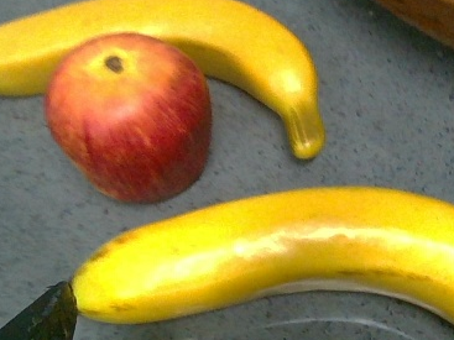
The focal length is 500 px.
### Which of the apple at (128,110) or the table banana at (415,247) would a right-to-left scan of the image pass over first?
The table banana.

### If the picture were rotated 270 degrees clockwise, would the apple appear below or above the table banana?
Below.

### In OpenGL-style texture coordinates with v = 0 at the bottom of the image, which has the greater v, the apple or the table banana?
The apple.

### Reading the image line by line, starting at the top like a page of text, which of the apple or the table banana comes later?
The table banana.

